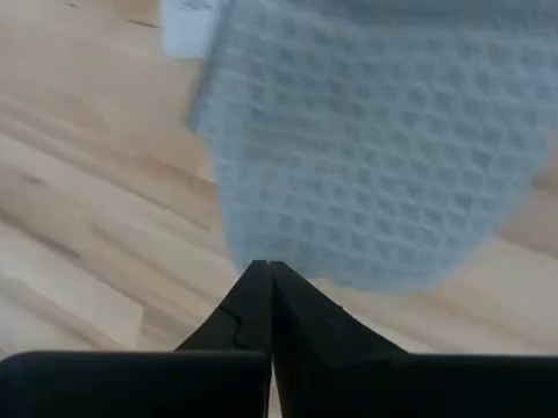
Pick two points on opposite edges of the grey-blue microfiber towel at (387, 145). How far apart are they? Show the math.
Real size ≈ 14.2 cm
Edges: (207, 145), (551, 145)
Size in the image = 551 − 207 = 344 px
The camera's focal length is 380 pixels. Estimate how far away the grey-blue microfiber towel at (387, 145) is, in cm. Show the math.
Depth = focal length × real size ÷ size in the image = 380 × 14.2 ÷ 344 = 15.7 cm
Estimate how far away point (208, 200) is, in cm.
20.6
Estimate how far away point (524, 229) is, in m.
0.15
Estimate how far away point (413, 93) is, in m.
0.14
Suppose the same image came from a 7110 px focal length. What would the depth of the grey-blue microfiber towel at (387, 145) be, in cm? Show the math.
Depth = focal length × real size ÷ size in the image = 7110 × 14.2 ÷ 344 = 293.5 cm
